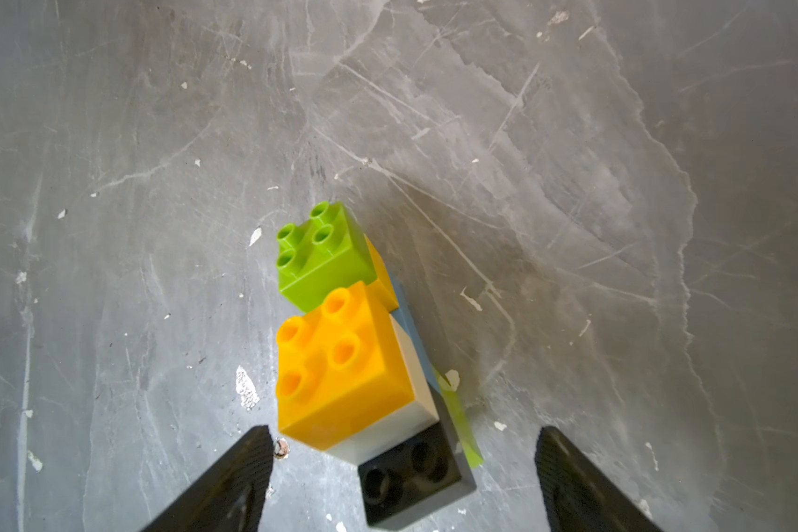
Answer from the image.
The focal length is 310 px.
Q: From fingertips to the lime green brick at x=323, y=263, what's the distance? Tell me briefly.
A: My estimate: 5.9 cm.
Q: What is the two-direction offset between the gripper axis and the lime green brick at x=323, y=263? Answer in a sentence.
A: The gripper should go 2.7 cm to the left and 3.9 cm up.
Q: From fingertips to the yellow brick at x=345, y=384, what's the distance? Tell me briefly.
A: My estimate: 3.2 cm.
